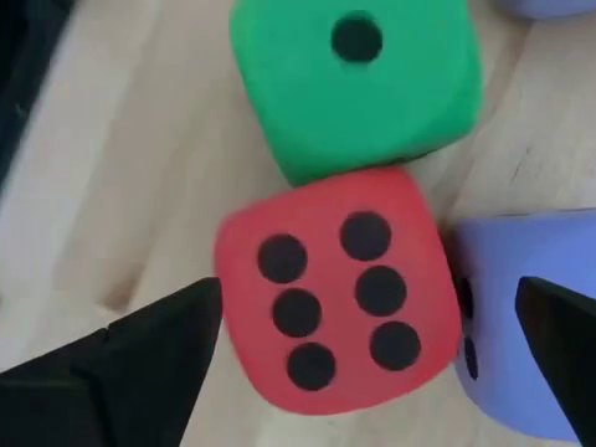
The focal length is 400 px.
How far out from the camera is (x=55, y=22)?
0.228m

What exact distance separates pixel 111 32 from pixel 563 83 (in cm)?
24.0

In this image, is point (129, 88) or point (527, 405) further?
point (129, 88)

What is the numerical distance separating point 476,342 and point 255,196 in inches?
5.10

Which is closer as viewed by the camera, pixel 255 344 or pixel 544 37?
pixel 255 344

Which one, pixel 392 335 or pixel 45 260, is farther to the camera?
pixel 45 260

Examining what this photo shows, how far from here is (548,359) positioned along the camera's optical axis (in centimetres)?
8.9

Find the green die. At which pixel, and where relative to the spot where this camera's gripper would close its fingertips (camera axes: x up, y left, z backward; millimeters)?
[353,80], offset (66, 1, -22)

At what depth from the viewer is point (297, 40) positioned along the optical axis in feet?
0.433

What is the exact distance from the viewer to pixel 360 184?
13.2cm

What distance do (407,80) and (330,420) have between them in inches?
6.97

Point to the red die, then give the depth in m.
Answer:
(334, 292), 0.131 m

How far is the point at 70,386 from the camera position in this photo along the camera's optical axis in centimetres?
5.7

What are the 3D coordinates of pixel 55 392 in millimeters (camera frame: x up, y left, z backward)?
(-22, 31, -54)

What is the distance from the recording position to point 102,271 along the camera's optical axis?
0.755 ft

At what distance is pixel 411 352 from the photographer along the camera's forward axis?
0.129 meters

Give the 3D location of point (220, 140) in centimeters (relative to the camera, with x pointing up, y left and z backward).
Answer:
(4.4, 4.1, -22.0)

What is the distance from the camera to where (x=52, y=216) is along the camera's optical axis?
0.764ft
